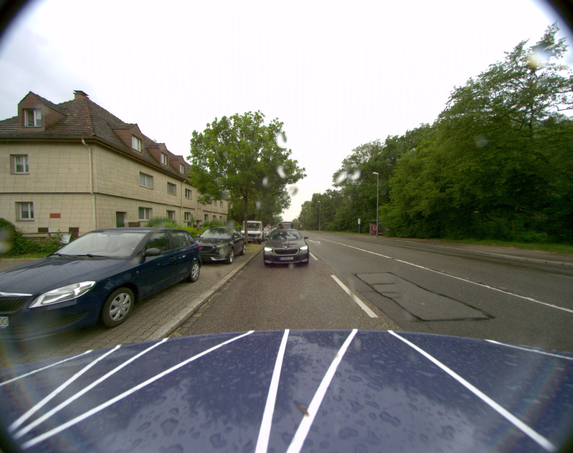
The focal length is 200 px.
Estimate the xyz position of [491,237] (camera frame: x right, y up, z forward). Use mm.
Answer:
(17896, -768, 17696)

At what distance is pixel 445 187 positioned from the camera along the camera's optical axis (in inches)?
777

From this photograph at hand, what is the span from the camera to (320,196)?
71477mm

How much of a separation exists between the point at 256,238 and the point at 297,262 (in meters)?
10.5

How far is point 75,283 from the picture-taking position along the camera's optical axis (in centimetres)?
269

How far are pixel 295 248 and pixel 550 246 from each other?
15.7 meters

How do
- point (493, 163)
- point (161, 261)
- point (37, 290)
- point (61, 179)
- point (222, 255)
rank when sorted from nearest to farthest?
point (37, 290) → point (161, 261) → point (222, 255) → point (61, 179) → point (493, 163)

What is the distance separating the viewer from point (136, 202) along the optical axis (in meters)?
14.8

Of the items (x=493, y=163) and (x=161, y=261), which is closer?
(x=161, y=261)

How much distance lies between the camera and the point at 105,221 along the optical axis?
12.2m

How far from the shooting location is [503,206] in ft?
50.5

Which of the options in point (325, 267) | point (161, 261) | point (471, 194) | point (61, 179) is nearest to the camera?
point (161, 261)

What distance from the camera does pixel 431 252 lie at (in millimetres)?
12990

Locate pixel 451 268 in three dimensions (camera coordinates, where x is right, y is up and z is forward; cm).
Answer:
(620, -151, 763)

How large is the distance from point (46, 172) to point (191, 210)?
1274 cm

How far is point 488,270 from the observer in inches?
297

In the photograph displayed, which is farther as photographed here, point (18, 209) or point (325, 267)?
point (18, 209)

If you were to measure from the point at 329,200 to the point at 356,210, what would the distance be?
19.3 m

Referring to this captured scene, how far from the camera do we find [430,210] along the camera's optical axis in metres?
20.4

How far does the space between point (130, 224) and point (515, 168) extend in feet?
80.7

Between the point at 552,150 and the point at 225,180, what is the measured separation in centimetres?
1852

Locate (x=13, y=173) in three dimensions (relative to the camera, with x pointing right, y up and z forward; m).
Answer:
(-15.52, 3.09, 11.39)

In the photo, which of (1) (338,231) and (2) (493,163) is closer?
(2) (493,163)
